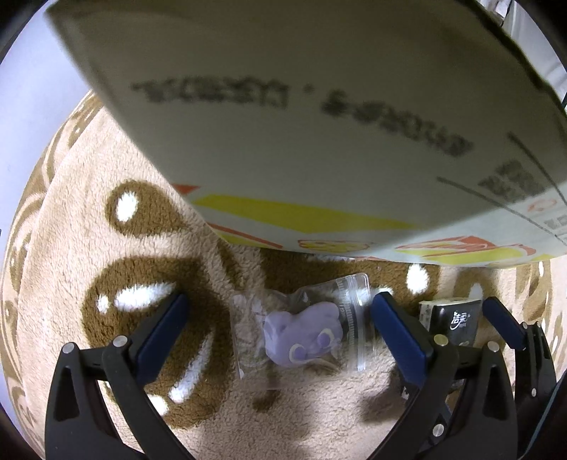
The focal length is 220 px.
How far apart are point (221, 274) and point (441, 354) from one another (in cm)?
10.9

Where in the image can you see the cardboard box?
(283,124)

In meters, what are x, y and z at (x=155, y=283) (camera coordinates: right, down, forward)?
(-0.069, 0.029, 0.103)

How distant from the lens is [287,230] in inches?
2.71

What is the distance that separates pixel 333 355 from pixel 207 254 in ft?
0.284

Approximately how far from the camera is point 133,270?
104 millimetres

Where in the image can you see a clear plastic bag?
(350, 293)

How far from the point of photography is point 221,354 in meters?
0.100

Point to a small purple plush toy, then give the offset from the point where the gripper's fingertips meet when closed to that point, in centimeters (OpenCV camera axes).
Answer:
[304,335], offset (1.2, 1.6, -3.4)

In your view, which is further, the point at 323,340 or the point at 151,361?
the point at 323,340

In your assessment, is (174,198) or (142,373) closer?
(142,373)

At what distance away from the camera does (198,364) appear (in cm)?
9.7

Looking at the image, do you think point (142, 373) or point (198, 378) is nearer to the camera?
point (142, 373)

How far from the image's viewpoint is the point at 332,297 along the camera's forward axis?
0.108 metres

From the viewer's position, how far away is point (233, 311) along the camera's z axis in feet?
0.342

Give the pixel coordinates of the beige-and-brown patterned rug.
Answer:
[71,247]

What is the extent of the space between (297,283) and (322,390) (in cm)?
6.5

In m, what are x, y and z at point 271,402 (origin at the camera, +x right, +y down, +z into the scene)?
(-0.005, 0.096, 0.094)

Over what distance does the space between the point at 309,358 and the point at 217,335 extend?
0.160 feet

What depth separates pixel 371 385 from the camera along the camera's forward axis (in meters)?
0.098

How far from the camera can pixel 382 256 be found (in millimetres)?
95
